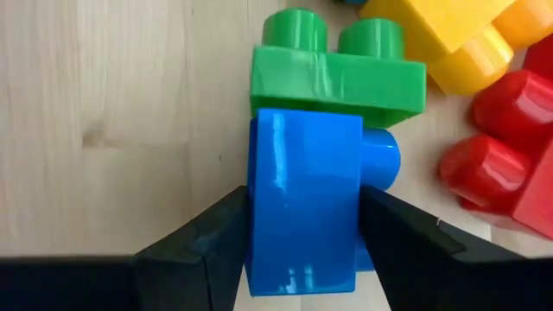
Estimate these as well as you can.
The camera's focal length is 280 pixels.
### Someone told to hand over the right one of the red block located at (496, 167) and the green block located at (359, 81), as seen in this photo, gives the red block located at (496, 167). Was that wrong?
No.

### In this frame rotated by 180 degrees, is the big blue block located at (315, 155) to the right or left of the red block located at (496, 167)?
Right.

### Discarding the one that sits higher in the picture, which of the green block located at (359, 81) or the red block located at (496, 167) is kept?
The red block.

